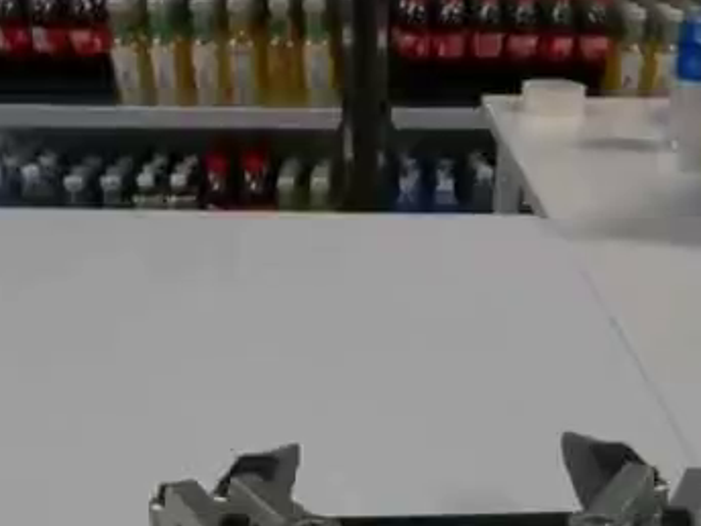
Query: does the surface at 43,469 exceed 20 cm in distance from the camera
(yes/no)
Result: yes
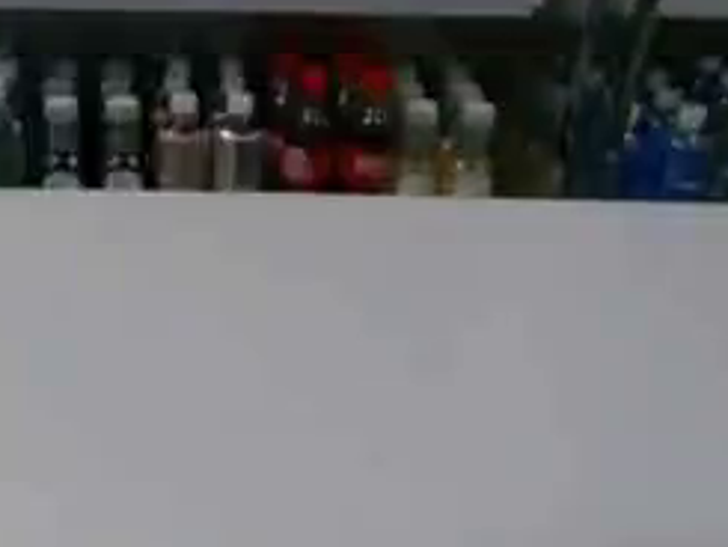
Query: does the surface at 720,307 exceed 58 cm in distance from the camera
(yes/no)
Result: no
